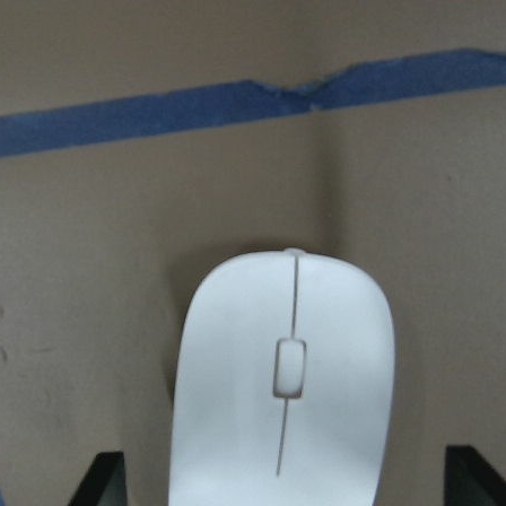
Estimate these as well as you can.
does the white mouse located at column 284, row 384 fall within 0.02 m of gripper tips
Nope
